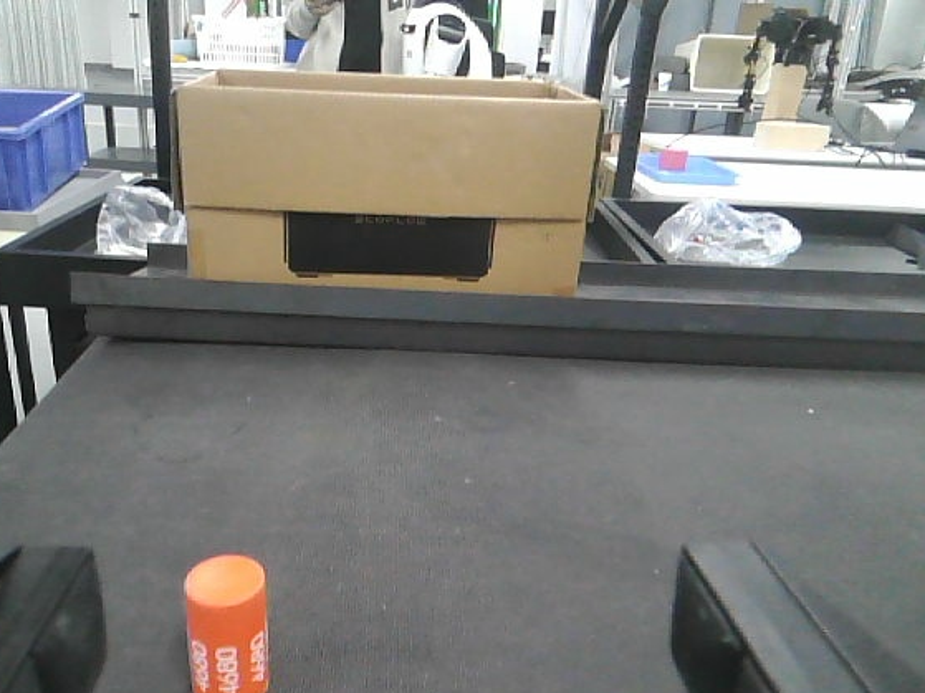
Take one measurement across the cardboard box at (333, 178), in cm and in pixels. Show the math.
Real size ~ 46.0 cm
Edge pixels: (177, 172), (589, 190)
Size in the image = sqrt((589 - 177)**2 + (190 - 172)**2) = 412 px
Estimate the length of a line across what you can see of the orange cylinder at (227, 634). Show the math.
Real size ~ 4.4 cm
Edge pixels: (187, 636), (266, 633)
Size in the image = sqrt((266 - 187)**2 + (636 - 633)**2) = 79 px
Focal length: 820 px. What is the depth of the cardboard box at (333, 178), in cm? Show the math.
Depth = focal length * real size / size in the image = 820 * 46.0 / 412 = 91.6 cm
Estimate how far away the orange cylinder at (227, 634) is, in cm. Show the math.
Depth = focal length * real size / size in the image = 820 * 4.4 / 79 = 45.7 cm
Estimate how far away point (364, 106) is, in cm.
88.8
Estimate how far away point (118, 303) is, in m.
0.96
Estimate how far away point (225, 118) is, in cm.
88.9
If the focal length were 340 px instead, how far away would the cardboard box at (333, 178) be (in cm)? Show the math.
Depth = focal length * real size / size in the image = 340 * 46.0 / 412 = 38.0 cm
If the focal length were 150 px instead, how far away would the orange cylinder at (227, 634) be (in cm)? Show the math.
Depth = focal length * real size / size in the image = 150 * 4.4 / 79 = 8.4 cm
